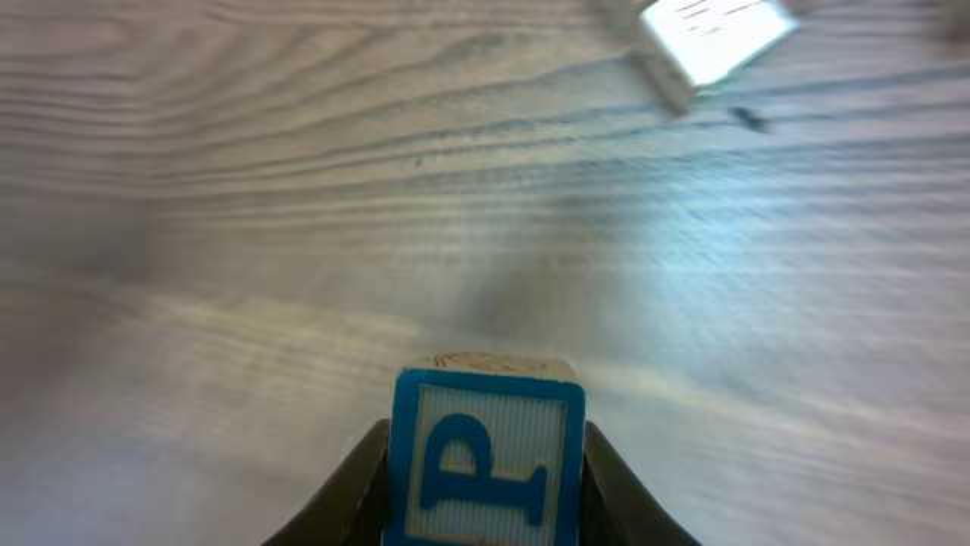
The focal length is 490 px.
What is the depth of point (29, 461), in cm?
24.6
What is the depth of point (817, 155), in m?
0.168
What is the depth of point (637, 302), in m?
0.181
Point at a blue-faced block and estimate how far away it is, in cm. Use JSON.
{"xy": [490, 410], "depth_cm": 7.8}
